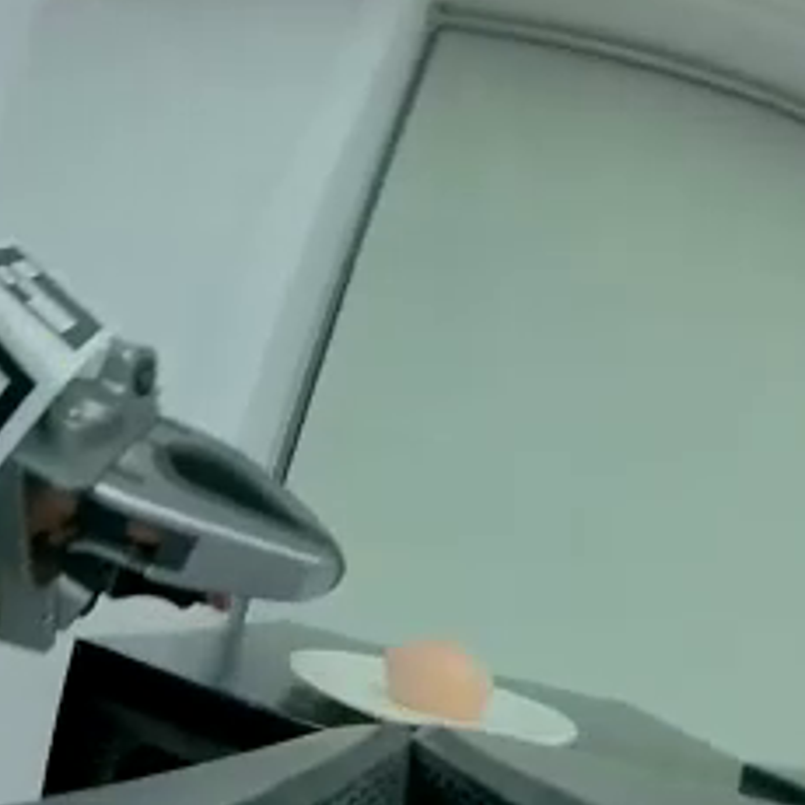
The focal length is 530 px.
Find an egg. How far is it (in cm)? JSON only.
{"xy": [439, 677], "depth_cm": 24.1}
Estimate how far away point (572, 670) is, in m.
0.838
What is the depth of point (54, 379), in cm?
15.0
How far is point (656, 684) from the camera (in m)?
0.840
